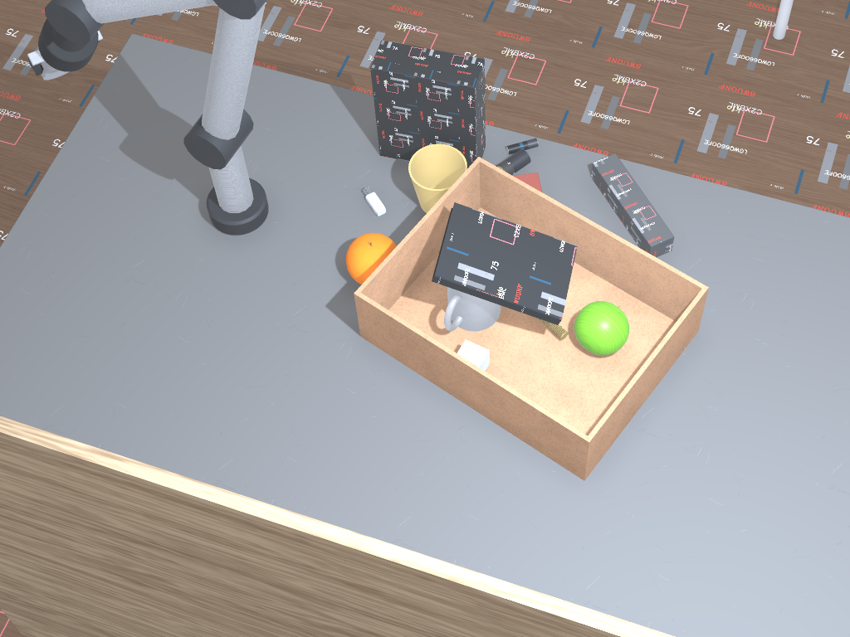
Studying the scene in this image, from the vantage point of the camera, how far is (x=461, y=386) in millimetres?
2034

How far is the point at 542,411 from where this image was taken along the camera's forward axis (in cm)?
192.5

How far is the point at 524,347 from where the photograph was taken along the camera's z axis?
6.935 feet

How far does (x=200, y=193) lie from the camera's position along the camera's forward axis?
7.513 feet

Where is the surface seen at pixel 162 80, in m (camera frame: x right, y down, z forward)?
(-0.442, -0.402, 2.418)

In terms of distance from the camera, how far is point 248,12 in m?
1.747

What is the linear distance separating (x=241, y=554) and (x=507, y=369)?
1.592 feet

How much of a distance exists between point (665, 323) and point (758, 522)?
33.4 cm

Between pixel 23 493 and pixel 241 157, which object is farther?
pixel 241 157

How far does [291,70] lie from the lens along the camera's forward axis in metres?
3.476

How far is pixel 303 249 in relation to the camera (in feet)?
7.301

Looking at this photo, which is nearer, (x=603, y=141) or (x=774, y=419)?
(x=774, y=419)

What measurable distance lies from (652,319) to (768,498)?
12.56 inches

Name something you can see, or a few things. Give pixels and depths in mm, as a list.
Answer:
- battery (522, 146): 2296 mm
- cup (435, 172): 2254 mm

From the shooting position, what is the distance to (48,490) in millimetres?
1929

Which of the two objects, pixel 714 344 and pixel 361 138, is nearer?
pixel 714 344

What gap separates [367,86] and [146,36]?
0.581 m

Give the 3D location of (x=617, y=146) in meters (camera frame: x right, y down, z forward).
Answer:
(0.443, -0.397, 3.313)
